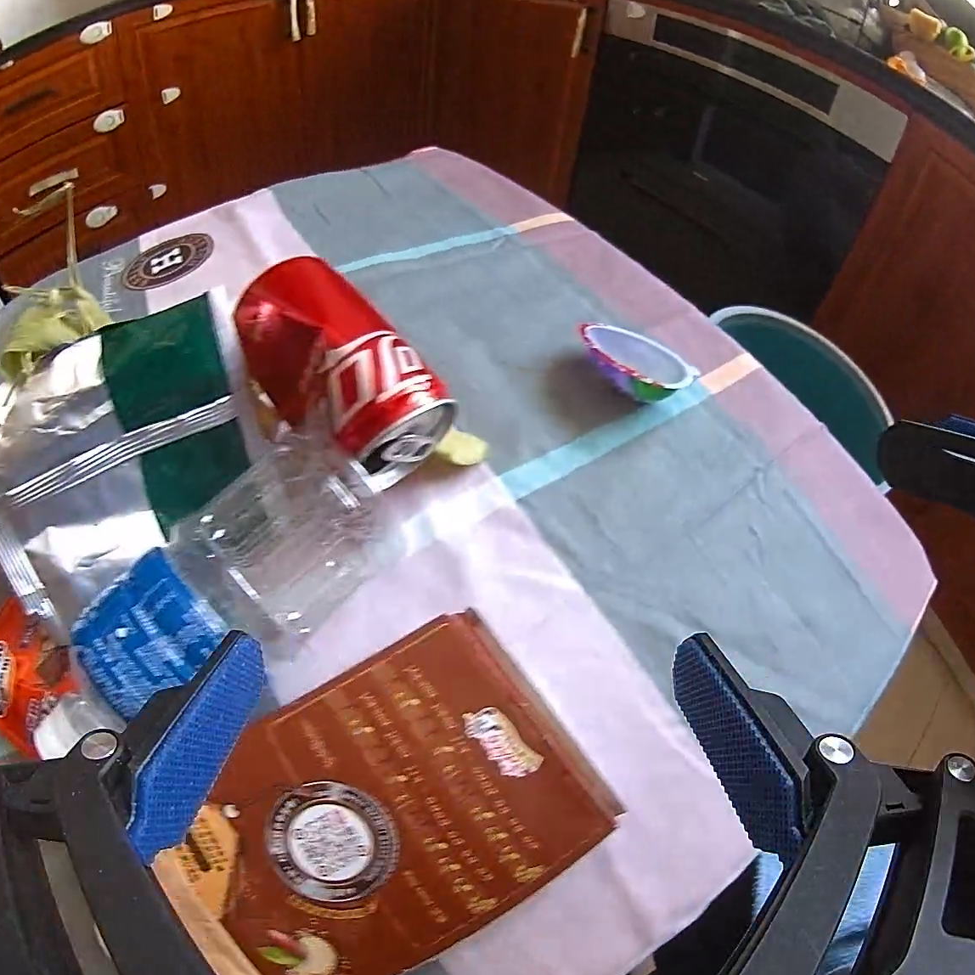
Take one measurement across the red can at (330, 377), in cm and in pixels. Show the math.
Actual span ≈ 5.4 cm
Edges: (286, 420), (388, 323)
Span in pixels = sqrt((388 - 286)^2 + (420 - 323)^2) = 141 px
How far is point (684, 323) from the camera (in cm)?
33.6
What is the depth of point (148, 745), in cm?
6.6
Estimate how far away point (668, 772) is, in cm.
17.5
